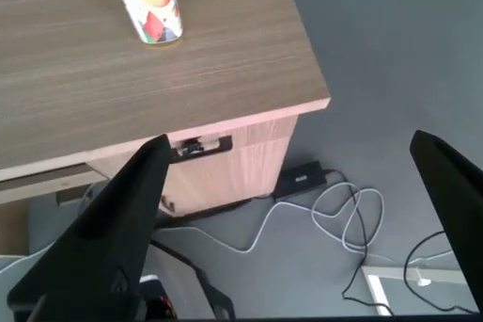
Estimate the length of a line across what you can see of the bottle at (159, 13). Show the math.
True size ≈ 6.2 cm
Opposite edges: (131, 19), (179, 9)
Apparent size = √((179 - 131)² + (19 - 9)²) = 49 px
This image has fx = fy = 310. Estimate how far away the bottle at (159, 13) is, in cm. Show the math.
Distance from the camera = focal length · true size / apparent size = 310 · 6.2 / 49 = 39.2 cm
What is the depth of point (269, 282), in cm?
103.7
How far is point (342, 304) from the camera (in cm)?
103.2
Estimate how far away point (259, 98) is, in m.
0.437
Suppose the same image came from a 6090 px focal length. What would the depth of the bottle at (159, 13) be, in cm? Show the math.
Distance from the camera = focal length · true size / apparent size = 6090 · 6.2 / 49 = 770.6 cm
